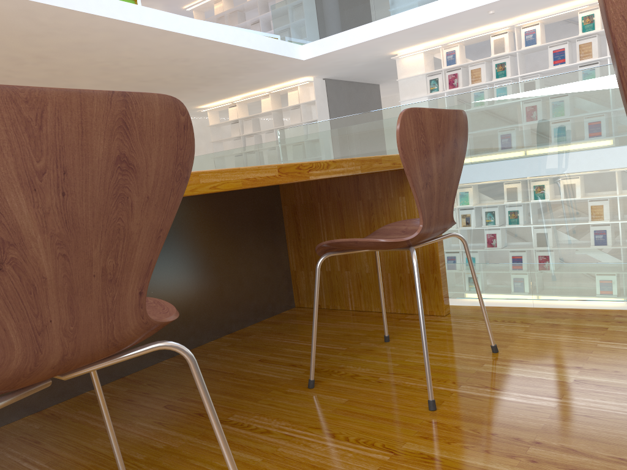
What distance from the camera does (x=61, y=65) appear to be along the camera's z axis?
7.43 metres

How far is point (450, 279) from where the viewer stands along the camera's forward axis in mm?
2103

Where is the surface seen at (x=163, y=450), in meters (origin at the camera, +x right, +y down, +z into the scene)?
(-0.34, 0.48, 1.22)

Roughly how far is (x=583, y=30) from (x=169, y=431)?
24.1ft

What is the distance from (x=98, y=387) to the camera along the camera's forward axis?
97 centimetres

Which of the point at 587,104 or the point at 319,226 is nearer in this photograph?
the point at 587,104

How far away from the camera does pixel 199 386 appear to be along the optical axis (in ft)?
2.51

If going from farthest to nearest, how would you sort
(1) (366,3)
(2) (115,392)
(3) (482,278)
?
1. (1) (366,3)
2. (3) (482,278)
3. (2) (115,392)

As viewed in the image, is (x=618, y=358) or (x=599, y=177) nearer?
(x=618, y=358)

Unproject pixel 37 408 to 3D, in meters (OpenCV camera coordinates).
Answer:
(-0.79, 0.50, 1.55)

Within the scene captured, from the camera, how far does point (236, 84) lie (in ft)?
30.4

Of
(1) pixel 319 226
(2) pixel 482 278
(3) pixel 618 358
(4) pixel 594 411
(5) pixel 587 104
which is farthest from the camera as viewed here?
(1) pixel 319 226

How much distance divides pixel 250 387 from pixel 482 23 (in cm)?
702

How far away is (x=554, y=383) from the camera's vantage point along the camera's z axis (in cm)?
131

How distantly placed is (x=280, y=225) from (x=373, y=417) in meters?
1.26

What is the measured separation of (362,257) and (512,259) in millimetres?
564

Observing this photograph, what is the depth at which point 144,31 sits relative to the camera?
639cm

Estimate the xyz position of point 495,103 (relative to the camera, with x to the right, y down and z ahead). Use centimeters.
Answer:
(64, -46, 191)

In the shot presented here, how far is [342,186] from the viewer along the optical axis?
2.19 meters

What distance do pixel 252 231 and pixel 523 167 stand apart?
107 cm

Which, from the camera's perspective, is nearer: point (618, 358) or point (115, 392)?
point (618, 358)

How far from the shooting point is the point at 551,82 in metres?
1.80

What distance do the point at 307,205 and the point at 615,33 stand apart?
6.96ft
